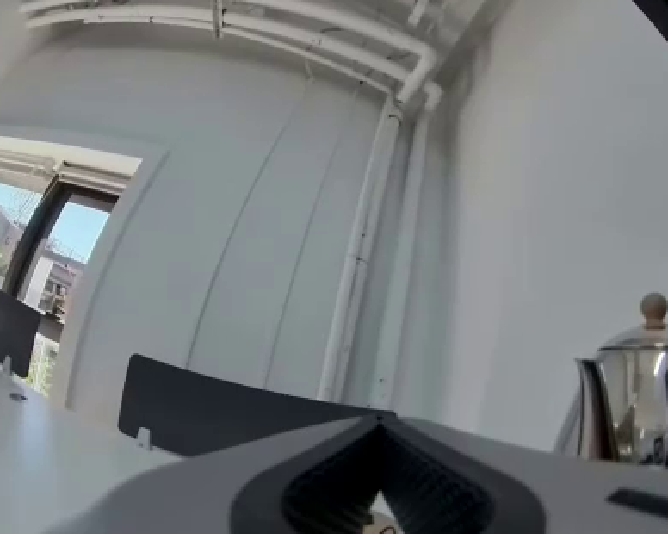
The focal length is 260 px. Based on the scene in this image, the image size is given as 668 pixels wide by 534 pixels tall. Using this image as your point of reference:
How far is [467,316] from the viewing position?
94.6cm

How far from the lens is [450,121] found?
1665 mm

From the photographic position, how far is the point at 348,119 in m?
1.453

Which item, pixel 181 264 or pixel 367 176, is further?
pixel 367 176

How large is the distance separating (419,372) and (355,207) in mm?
834

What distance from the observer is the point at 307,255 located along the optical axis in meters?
1.126

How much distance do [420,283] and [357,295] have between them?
362 millimetres

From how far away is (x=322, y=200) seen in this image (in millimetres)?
1230

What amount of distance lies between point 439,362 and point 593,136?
104.4 centimetres

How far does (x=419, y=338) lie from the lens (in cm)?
109.5

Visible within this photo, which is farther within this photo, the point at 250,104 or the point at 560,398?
the point at 250,104

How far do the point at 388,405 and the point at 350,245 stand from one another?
2.154 ft

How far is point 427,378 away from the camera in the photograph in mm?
1038

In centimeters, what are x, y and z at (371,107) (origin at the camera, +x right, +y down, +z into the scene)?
(20.5, -102.6, 153.2)

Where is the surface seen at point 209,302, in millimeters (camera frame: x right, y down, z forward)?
(-489, 130, 988)

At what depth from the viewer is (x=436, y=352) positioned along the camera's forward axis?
1.075 m

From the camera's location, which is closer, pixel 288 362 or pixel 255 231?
pixel 288 362

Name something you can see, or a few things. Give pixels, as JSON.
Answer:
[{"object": "kettle", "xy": [656, 402]}]
